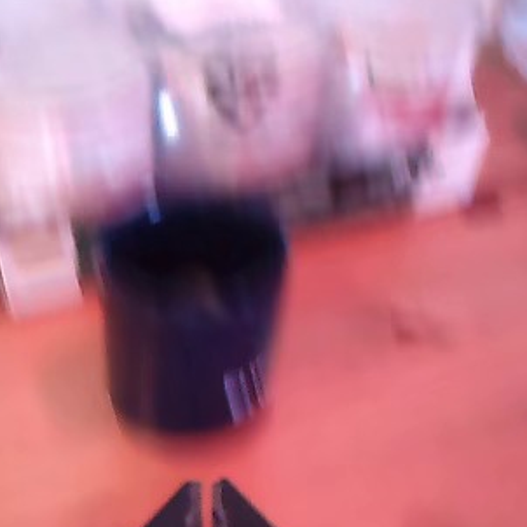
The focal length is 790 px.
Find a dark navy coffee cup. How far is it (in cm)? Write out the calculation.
Pixel: (189, 271)
Edge pixels: (192, 201), (192, 431)
Apparent size = 431 - 201 = 230 px
True size: about 10.0 cm
Distance from the camera = focal length * true size / apparent size = 790 * 10.0 / 230 = 34.3 cm
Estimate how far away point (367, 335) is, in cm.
41.0
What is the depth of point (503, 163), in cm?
53.2
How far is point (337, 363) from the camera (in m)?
0.40
